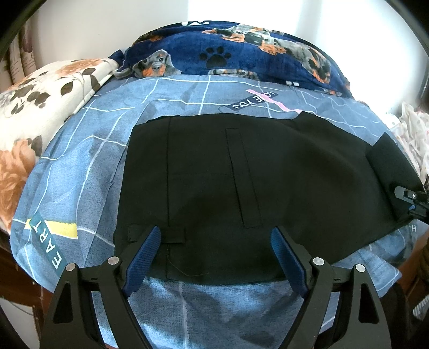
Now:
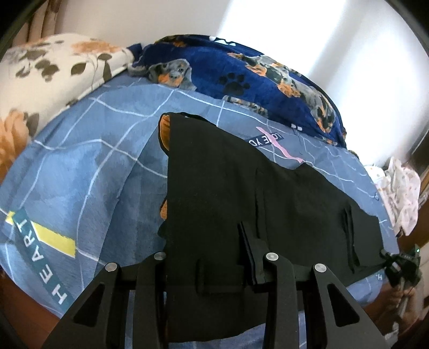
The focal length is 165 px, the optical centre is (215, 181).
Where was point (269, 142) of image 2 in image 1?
[263, 100]
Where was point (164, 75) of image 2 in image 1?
[147, 69]
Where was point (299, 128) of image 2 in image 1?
[296, 84]
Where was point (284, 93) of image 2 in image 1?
[268, 52]
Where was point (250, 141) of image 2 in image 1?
[240, 103]
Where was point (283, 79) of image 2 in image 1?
[264, 40]
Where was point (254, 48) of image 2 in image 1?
[228, 21]
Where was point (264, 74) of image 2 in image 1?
[243, 40]
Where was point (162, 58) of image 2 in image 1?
[142, 55]
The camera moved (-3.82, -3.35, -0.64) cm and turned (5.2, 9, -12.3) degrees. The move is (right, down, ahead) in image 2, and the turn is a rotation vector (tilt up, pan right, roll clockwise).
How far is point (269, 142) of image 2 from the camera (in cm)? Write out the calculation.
Match in image 1: (263, 100)
Lens distortion: too large to triangulate
Estimated depth ≈ 32.9 cm
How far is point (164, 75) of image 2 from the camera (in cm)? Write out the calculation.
Match in image 1: (147, 69)
Lens distortion: too large to triangulate
Estimated depth ≈ 34.6 cm
